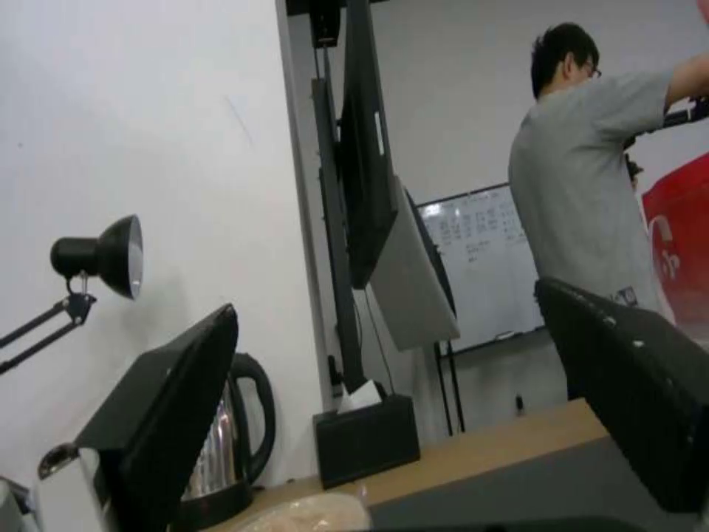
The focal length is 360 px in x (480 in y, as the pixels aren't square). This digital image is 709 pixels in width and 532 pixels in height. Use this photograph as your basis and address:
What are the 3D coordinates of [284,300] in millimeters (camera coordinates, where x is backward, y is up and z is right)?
(-815, -52, -159)

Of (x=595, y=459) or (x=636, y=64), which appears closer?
(x=595, y=459)

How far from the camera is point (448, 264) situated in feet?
9.309

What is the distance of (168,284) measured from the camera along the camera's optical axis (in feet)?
2.595

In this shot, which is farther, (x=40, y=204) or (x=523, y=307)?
(x=523, y=307)

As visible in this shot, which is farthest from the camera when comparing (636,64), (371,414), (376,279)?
(636,64)

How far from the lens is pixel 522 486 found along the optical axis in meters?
0.505

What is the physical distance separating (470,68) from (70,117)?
341.9 cm

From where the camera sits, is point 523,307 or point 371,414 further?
point 523,307

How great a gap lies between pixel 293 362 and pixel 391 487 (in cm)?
30.2

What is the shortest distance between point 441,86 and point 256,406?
3.283m

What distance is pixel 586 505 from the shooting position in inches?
16.37

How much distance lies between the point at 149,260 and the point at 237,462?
1.304ft

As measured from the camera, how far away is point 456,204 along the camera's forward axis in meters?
2.893

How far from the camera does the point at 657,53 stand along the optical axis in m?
3.481

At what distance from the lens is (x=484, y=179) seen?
3.315m

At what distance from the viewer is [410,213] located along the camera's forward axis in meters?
1.765

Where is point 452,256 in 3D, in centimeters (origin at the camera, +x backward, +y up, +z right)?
(-284.6, 7.9, 77.4)

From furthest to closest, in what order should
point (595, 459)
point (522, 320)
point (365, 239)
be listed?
point (522, 320), point (365, 239), point (595, 459)

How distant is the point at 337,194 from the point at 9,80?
2.610 ft

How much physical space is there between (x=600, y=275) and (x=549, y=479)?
0.775 metres

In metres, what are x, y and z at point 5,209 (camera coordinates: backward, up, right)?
(-0.781, 0.101, -0.773)

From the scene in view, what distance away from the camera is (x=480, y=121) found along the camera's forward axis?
3.398m
